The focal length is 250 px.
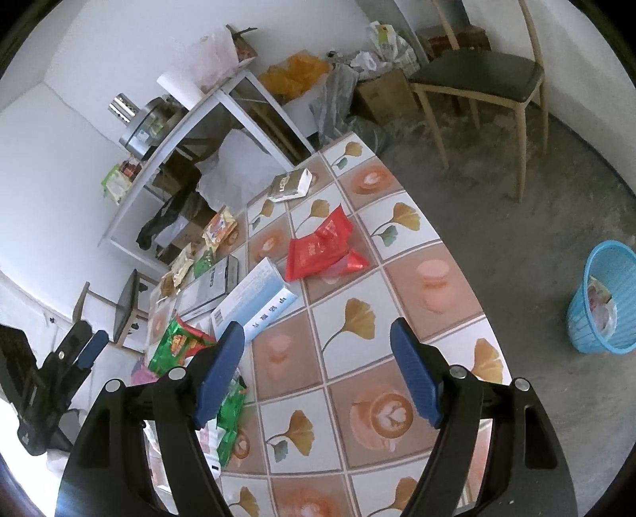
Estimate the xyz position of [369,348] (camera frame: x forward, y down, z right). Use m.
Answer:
(0.224, 0.084, 0.052)

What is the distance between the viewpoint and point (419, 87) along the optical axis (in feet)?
1.888

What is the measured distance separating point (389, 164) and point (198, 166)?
1182mm

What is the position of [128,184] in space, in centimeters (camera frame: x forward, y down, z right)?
(97.7, -41.9, -100.5)

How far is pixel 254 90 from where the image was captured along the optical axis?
1.073 meters

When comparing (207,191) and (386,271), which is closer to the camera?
(386,271)

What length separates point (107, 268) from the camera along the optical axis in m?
1.366

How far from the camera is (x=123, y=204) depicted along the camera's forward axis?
0.898 meters

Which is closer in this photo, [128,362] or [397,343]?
[397,343]

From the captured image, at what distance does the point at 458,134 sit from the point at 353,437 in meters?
1.212

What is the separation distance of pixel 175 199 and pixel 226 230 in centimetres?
105.4

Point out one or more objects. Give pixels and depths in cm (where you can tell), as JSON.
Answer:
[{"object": "box", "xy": [254, 298], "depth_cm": 30.6}, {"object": "chair", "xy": [476, 68]}, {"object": "red wrapper", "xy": [318, 246], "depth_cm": 31.4}, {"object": "blue basket", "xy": [608, 302]}]

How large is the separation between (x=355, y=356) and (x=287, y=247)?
8.05 inches

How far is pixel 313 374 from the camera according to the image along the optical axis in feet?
0.795

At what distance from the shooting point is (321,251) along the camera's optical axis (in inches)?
12.16

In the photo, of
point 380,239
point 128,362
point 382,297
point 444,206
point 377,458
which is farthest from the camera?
point 128,362

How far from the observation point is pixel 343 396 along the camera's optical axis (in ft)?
0.694

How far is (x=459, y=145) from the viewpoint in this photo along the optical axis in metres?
0.856
